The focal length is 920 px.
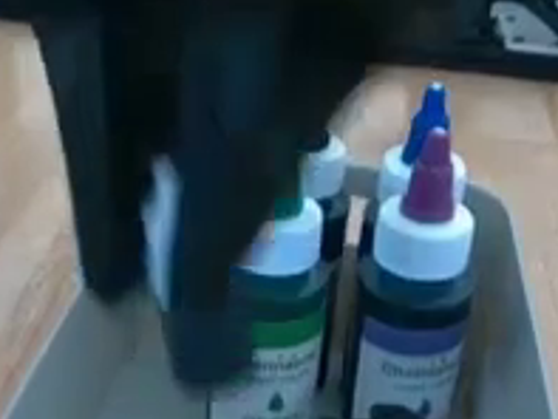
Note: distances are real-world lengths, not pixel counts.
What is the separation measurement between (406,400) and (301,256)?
0.058 m

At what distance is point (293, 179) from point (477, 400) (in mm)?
154

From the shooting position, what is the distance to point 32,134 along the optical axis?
0.532 meters

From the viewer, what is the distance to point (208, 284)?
0.558ft

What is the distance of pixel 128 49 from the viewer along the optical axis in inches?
6.85

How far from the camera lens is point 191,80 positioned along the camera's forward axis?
175 millimetres

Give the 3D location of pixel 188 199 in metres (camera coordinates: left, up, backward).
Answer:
(0.017, 0.002, -0.170)

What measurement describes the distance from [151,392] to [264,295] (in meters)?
0.094

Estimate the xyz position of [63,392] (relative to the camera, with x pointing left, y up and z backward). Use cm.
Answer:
(6.5, -5.5, -27.1)

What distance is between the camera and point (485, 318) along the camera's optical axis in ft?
0.996

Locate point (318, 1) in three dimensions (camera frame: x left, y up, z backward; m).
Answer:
(-0.006, 0.034, -0.153)

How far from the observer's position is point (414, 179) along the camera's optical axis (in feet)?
0.845

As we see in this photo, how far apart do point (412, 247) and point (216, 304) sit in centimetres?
9.9

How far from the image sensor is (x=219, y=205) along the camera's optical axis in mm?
166

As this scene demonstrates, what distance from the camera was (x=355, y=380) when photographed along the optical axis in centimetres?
28.9

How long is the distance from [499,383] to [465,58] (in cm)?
44.1

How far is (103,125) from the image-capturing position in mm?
173
